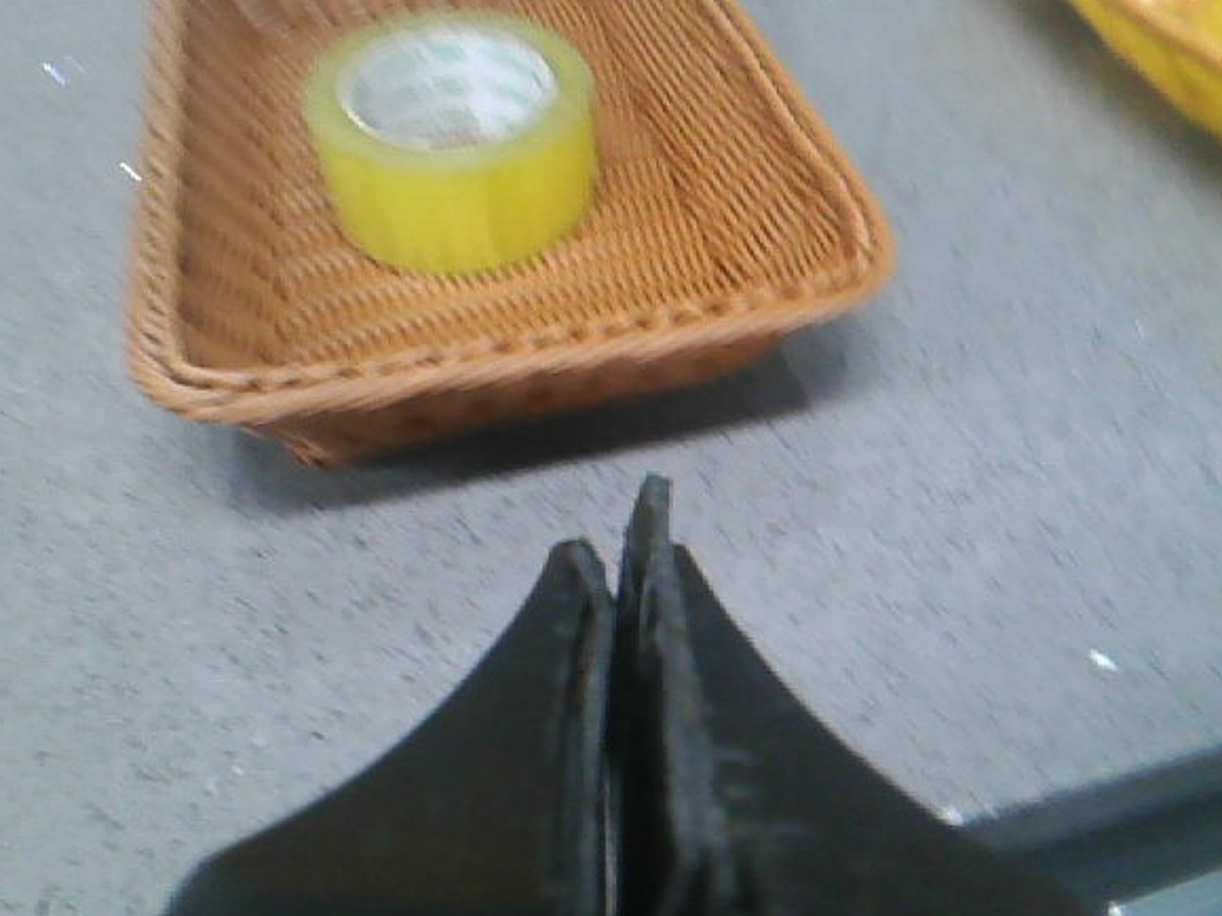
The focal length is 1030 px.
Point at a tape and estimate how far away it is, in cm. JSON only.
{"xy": [448, 121], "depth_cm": 45.2}
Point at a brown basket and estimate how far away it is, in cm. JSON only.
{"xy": [735, 233], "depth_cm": 40.9}
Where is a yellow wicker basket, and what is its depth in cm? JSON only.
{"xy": [1199, 70], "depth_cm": 44.2}
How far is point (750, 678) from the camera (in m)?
0.08
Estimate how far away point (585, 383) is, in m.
0.34
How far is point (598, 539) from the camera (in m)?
0.34
